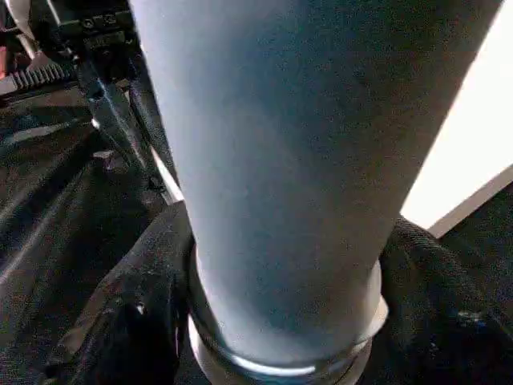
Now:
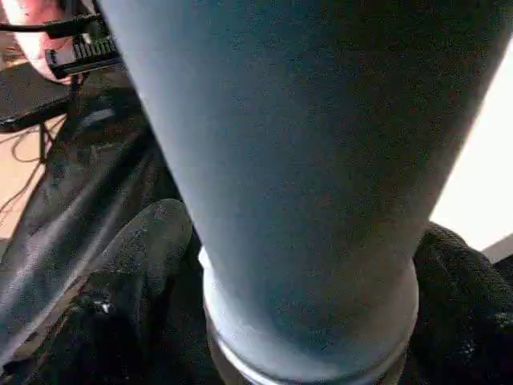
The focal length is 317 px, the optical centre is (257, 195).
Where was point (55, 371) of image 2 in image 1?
on the gripper
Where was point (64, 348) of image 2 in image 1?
on the gripper
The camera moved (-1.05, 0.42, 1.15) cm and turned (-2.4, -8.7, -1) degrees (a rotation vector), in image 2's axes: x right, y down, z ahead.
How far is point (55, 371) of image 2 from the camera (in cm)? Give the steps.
In image 1: it moves with the camera, so can't triangulate
Depth by eye ≈ 5.2 cm
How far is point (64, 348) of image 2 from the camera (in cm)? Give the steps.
In image 1: it moves with the camera, so can't triangulate
Depth by eye ≈ 5.5 cm
